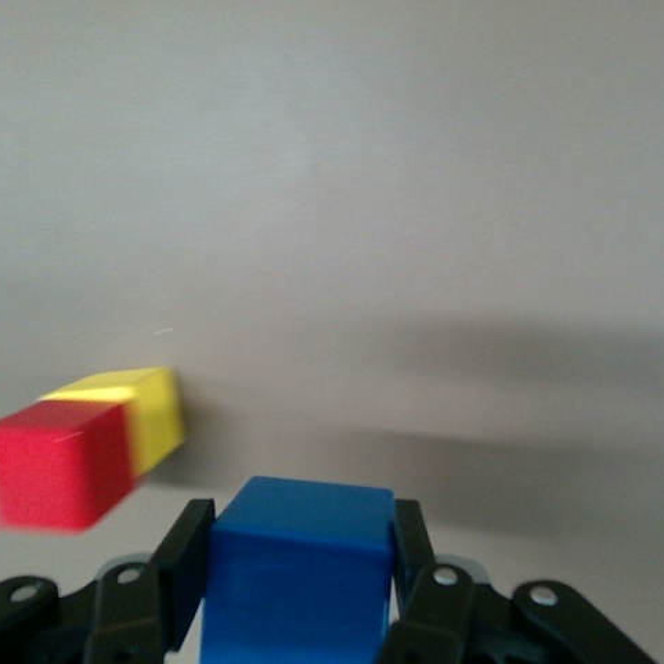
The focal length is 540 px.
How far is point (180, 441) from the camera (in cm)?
33.6
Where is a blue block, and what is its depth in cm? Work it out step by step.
Position in the image: (298, 567)
Endpoints: (208, 568), (390, 583)
Size in the image = √((390 - 208)² + (583 - 568)²) = 183 px
Real size ≈ 4.6 cm
Depth = focal length · real size / size in the image = 540 · 4.6 / 183 = 13.6 cm
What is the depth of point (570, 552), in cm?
31.7
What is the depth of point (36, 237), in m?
0.33
